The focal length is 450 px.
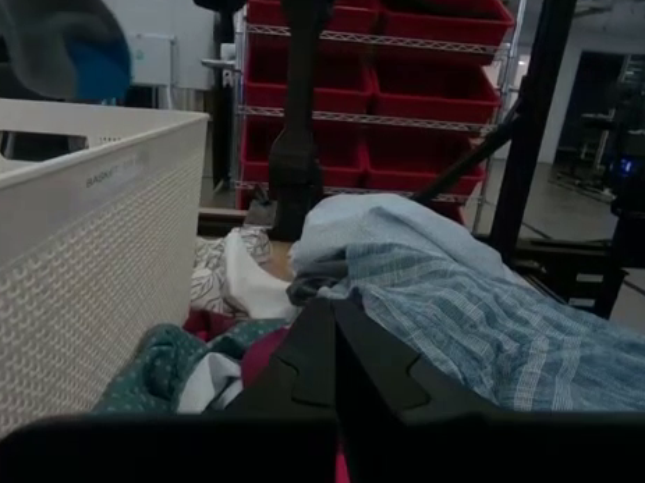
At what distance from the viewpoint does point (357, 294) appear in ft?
0.931

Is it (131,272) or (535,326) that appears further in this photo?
(535,326)

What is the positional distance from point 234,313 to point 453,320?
0.275m

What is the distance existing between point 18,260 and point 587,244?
98.3 cm

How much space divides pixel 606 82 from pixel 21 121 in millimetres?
5605

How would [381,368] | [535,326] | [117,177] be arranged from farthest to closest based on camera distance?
[535,326], [117,177], [381,368]

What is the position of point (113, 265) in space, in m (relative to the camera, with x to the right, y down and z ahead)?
(-0.091, 0.010, 0.190)

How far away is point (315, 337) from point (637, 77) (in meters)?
5.650

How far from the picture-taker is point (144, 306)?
0.247 meters

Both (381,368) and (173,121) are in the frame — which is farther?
(173,121)

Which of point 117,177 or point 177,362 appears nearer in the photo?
point 117,177

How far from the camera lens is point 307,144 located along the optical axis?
0.709 metres

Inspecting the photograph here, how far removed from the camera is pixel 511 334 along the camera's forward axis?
24.8cm

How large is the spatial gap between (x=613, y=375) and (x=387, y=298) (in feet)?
0.390

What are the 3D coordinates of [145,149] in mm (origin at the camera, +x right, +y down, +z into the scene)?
(-84, -43, 208)

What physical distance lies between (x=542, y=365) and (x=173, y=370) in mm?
199

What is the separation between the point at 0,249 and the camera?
4.24 inches

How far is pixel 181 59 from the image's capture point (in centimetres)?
305.7

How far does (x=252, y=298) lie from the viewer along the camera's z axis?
0.482m

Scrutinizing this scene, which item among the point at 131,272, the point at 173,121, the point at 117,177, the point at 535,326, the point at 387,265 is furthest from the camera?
the point at 173,121

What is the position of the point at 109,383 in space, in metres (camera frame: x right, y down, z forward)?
(-0.101, 0.067, 0.206)

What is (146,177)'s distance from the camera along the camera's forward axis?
218mm

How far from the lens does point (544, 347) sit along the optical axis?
0.244 m
